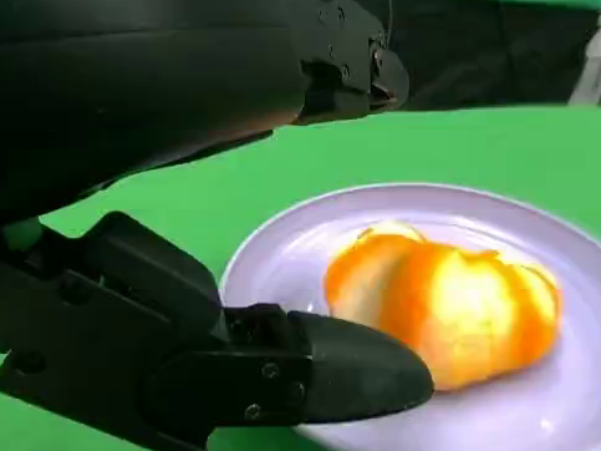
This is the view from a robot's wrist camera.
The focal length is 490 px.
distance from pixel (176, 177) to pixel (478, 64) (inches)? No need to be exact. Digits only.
29
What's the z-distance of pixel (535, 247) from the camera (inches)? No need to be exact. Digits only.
10
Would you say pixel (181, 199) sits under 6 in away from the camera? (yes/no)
no
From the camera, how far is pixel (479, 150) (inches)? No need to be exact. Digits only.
16
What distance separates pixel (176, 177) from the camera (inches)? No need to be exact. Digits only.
15
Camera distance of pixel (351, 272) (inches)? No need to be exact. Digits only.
9
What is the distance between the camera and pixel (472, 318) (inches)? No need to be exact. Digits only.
8
